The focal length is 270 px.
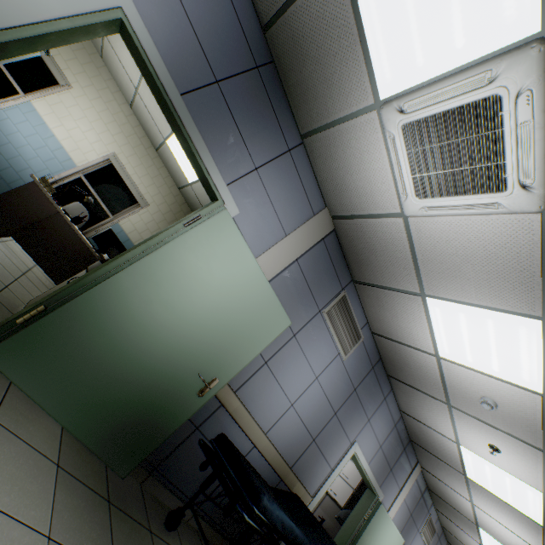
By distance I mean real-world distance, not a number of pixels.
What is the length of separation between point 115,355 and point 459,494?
6869 mm

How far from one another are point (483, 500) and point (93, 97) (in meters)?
10.9

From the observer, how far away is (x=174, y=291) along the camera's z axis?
2373 mm

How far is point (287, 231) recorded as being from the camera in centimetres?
313

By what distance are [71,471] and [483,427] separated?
4562 mm

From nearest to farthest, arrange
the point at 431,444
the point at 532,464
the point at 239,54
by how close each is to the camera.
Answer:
1. the point at 239,54
2. the point at 532,464
3. the point at 431,444

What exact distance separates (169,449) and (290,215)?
273 centimetres

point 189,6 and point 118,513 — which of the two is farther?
point 189,6

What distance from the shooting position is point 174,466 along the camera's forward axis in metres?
2.75

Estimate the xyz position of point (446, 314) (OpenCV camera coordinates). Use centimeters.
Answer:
(190, 46, 297)

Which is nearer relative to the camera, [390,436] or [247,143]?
[247,143]

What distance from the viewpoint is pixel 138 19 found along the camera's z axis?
2.06 m

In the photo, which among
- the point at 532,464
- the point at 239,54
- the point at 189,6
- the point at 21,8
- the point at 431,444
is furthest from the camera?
the point at 431,444

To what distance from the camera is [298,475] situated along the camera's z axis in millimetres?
3809

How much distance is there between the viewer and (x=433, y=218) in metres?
2.44

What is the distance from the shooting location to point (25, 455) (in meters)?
1.57

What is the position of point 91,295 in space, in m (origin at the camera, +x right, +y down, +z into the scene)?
(-1.37, 0.17, 2.06)

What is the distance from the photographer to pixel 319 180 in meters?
3.21

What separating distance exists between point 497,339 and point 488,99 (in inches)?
85.8

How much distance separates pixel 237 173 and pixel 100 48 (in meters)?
5.71

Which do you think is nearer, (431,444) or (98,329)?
(98,329)

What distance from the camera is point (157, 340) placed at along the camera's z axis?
2326 mm

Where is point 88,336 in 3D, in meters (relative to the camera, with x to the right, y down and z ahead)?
(-1.40, 0.49, 2.07)
